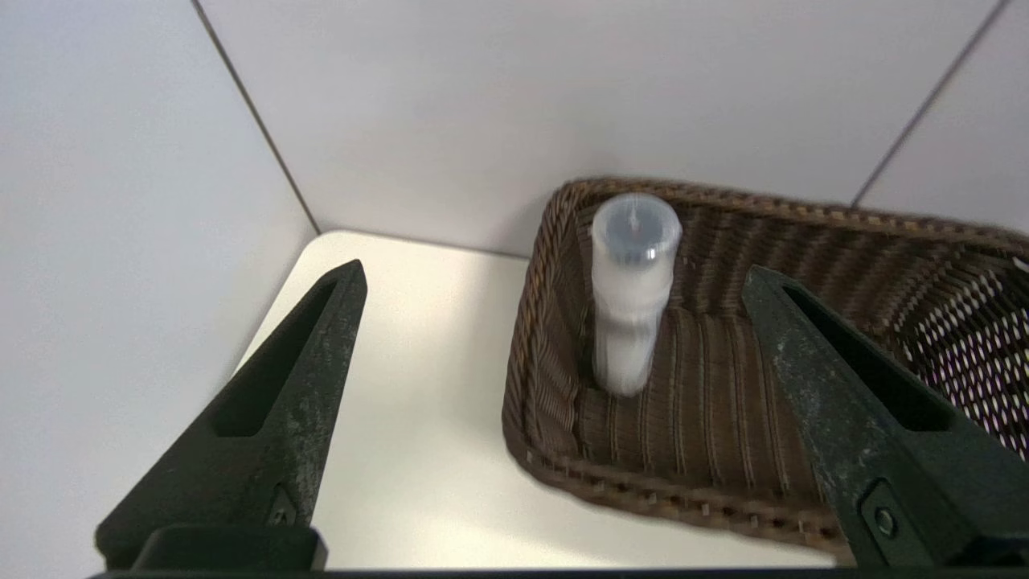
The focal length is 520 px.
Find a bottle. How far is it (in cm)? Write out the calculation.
Pixel: (637, 308)
Edge pixels: (592, 287), (666, 301)
Size in pixels = √((666 - 592)² + (301 - 287)²) = 75 px
Real size ≈ 3.9 cm
Distance = focal length · real size / size in pixels = 520 · 3.9 / 75 = 27.0 cm
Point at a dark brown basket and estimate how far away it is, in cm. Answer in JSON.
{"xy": [684, 453], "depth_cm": 33.4}
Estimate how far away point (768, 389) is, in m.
0.353
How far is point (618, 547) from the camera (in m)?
0.315
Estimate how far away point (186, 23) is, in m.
0.310
